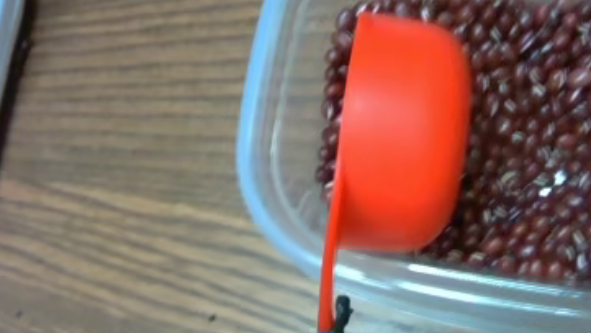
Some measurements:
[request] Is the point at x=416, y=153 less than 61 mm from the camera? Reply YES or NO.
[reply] NO
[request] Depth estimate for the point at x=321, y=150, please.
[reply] approximately 183 mm
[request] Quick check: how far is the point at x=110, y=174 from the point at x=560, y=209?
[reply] approximately 205 mm
